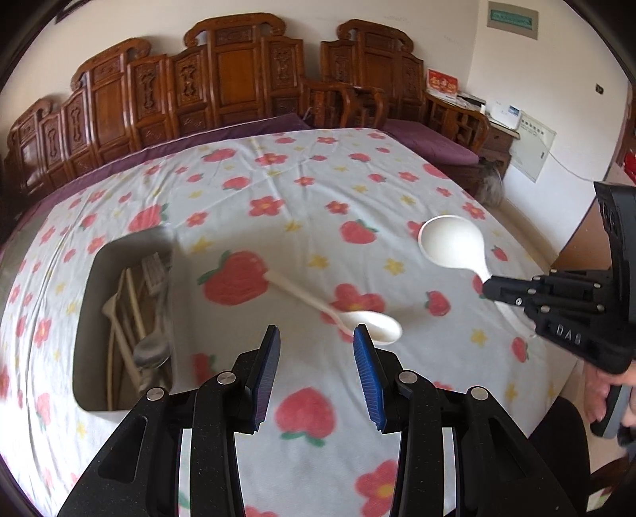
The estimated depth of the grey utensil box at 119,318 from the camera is 20.5 cm.
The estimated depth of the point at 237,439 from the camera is 16.0 cm.
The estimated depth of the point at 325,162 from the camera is 47.5 cm.
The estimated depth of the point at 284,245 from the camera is 30.7 cm.
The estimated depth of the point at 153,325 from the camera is 21.9 cm.
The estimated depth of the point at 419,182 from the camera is 45.1 cm.
